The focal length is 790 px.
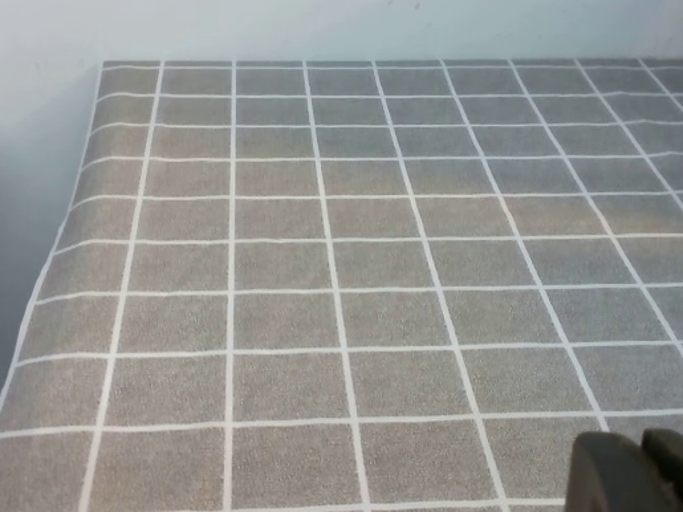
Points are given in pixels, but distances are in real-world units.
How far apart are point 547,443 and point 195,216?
0.764 feet

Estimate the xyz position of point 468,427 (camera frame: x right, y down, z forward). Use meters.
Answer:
(0.055, 0.074, 0.343)

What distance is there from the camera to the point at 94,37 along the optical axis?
1.963ft

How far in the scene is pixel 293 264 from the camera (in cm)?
42.8

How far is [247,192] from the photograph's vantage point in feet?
1.581

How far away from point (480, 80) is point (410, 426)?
0.356m

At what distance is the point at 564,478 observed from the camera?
12.81 inches

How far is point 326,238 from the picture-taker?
0.450 meters

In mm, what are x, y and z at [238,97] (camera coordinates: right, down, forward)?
(-75, -115, 578)

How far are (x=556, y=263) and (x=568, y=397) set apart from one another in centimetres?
10.2

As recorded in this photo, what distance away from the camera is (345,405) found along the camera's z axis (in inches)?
13.71

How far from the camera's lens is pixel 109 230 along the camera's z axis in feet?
1.450

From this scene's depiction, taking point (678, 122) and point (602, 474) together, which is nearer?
point (602, 474)

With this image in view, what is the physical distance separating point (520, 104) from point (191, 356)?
0.340 metres

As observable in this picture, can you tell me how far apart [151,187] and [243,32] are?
0.188 metres

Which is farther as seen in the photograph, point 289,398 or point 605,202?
point 605,202

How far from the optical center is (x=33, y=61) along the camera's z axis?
1.977 ft

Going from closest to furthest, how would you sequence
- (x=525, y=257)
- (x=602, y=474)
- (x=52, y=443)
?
(x=602, y=474) → (x=52, y=443) → (x=525, y=257)

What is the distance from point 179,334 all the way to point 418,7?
1.169ft

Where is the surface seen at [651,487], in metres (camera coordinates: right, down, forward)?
(0.035, 0.027, 0.092)

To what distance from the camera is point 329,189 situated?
0.490 meters

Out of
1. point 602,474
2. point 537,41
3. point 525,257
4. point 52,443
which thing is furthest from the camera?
point 537,41

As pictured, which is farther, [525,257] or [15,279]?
[15,279]
